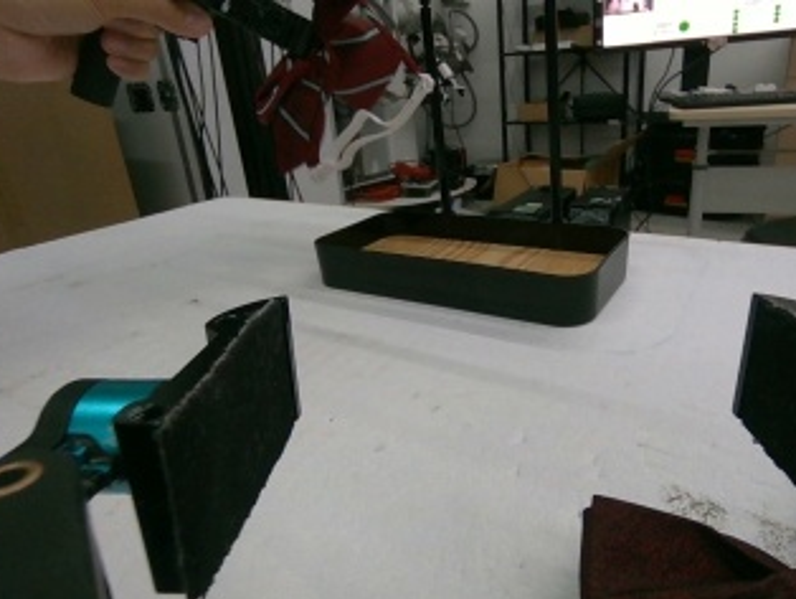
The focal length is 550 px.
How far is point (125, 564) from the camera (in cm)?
17.0
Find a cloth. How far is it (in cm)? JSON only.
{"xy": [662, 564], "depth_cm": 13.8}
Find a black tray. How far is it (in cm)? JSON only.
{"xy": [538, 298], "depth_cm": 30.1}
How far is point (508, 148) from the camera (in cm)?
325.4
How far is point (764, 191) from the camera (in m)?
1.705
